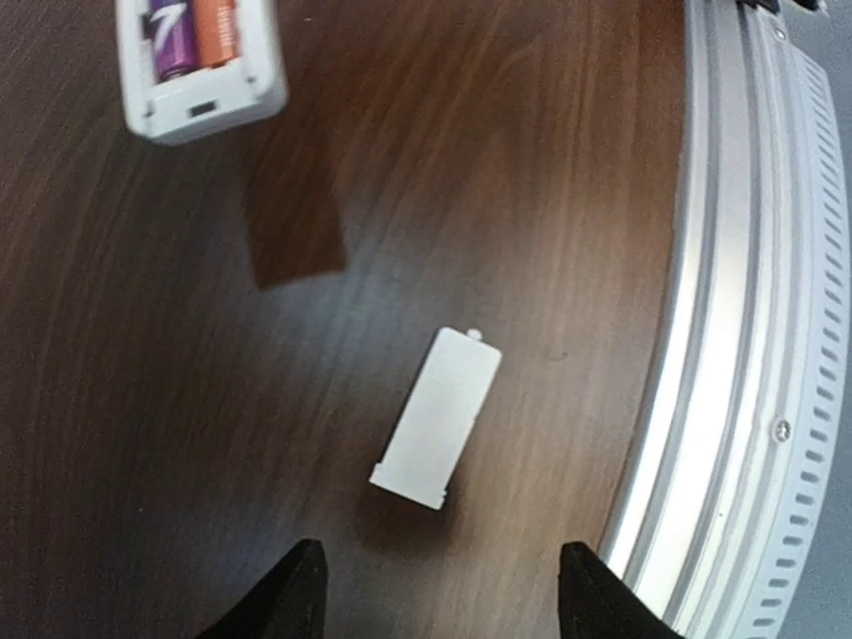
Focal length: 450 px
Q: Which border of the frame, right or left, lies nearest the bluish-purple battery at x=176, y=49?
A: Left.
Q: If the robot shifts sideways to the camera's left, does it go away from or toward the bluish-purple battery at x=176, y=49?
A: Toward.
